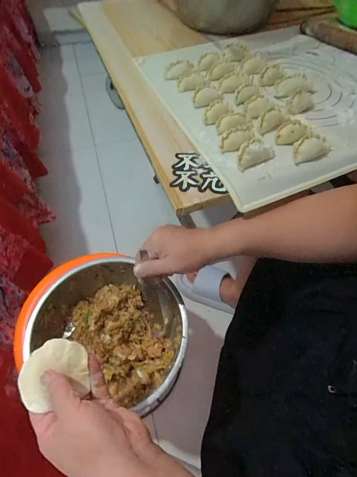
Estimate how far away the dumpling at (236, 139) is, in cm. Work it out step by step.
Edges: (219, 145), (252, 132)
True size ≈ 5.1 cm
Size in pixels = √((252 − 219)² + (145 − 132)²) = 35 px
Focal length ≈ 270 px
Distance = focal length × true size / size in pixels = 270 × 5.1 / 35 = 39.3 cm
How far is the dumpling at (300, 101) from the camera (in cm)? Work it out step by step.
Edges: (288, 103), (313, 103)
True size ≈ 4.1 cm
Size in pixels = 313 − 288 = 25 px
Distance = focal length × true size / size in pixels = 270 × 4.1 / 25 = 44.3 cm
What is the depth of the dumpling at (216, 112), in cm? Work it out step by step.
Edges: (204, 123), (227, 103)
True size ≈ 4.7 cm
Size in pixels = √((227 − 204)² + (123 − 103)²) = 30 px
Distance = focal length × true size / size in pixels = 270 × 4.7 / 30 = 42.3 cm
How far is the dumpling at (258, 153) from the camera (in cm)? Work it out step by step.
Edges: (237, 164), (273, 150)
True size ≈ 5.3 cm
Size in pixels = √((273 − 237)² + (164 − 150)²) = 39 px
Distance = focal length × true size / size in pixels = 270 × 5.3 / 39 = 36.7 cm
